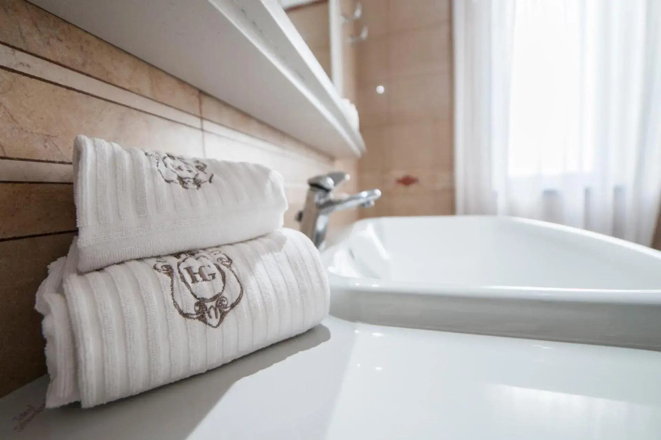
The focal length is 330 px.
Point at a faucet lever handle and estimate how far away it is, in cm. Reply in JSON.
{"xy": [328, 181], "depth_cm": 58.6}
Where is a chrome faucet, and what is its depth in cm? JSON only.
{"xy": [328, 204], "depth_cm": 59.4}
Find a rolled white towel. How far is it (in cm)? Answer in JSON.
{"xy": [182, 314], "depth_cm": 27.6}
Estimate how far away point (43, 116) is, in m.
0.32
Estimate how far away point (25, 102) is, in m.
0.30
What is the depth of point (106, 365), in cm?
25.2
